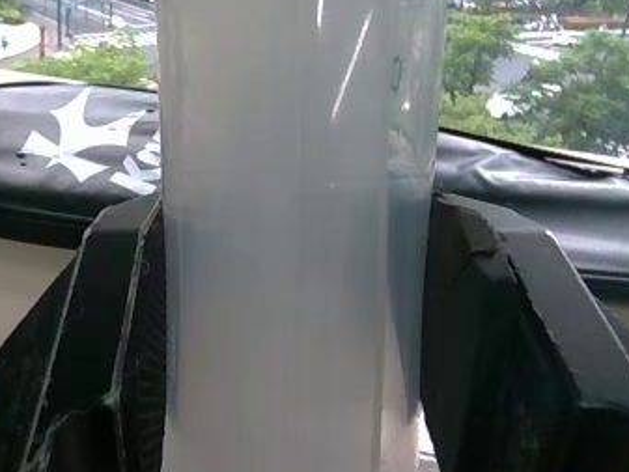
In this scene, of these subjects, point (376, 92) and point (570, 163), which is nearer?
point (376, 92)

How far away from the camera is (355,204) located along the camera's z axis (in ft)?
0.282

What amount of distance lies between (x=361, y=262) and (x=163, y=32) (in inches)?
1.46

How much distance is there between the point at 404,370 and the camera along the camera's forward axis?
0.093 m

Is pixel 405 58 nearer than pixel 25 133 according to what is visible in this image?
Yes

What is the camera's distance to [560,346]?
6.7cm

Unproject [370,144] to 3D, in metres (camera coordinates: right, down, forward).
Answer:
(0.006, -0.010, 0.085)

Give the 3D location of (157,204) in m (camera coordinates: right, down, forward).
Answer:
(-0.020, -0.004, 0.094)

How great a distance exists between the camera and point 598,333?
0.069 meters

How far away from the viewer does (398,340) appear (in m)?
0.092

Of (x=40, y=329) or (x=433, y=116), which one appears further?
(x=433, y=116)

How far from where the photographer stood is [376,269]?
0.088 metres

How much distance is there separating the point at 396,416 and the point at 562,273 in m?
0.030

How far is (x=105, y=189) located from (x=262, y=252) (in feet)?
0.901

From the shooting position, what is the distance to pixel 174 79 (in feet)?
0.286

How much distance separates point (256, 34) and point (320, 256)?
2.6cm

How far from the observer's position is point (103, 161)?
0.365m
